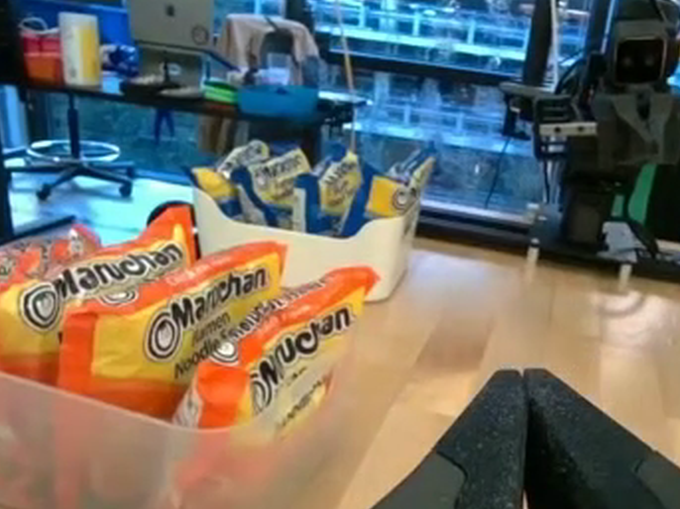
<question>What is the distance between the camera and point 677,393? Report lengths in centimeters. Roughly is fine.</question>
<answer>Somewhere near 46 centimeters.</answer>
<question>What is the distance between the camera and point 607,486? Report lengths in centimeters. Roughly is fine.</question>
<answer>Somewhere near 6 centimeters.</answer>
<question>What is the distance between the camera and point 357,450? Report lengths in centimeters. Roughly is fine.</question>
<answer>Somewhere near 39 centimeters.</answer>
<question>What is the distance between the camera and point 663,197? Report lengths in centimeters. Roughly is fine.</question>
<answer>Somewhere near 107 centimeters.</answer>
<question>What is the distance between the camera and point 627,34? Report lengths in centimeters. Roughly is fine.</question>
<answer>Somewhere near 53 centimeters.</answer>
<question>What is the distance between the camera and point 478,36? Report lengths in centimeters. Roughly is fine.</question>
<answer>Somewhere near 342 centimeters.</answer>
